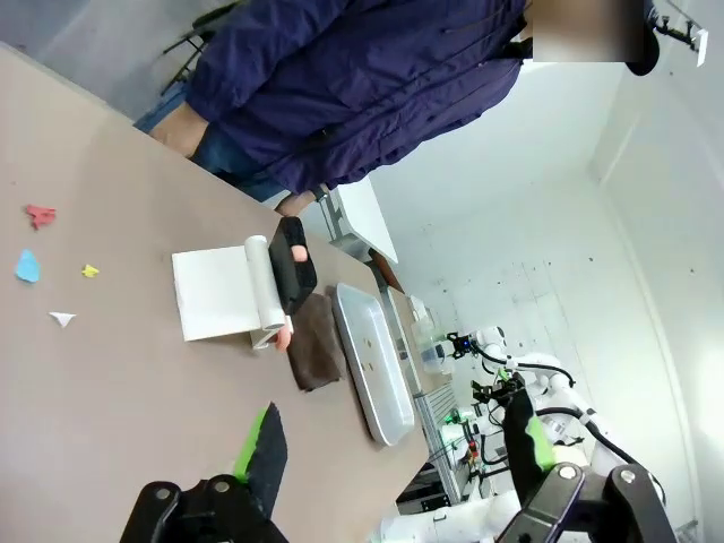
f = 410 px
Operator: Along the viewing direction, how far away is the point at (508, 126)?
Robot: It's 2.792m away.
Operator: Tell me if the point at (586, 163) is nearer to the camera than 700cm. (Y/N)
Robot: Y
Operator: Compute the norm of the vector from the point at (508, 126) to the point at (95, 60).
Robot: 2.718m or so.
